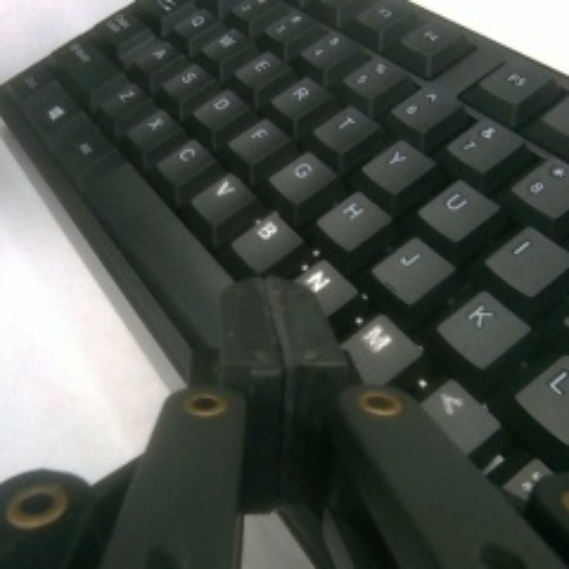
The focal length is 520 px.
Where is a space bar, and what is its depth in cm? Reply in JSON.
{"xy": [186, 278], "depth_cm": 12.8}
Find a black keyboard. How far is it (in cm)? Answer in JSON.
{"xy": [328, 145], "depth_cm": 13.7}
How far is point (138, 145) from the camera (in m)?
0.154
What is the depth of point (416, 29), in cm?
15.5
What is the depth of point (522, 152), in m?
0.124
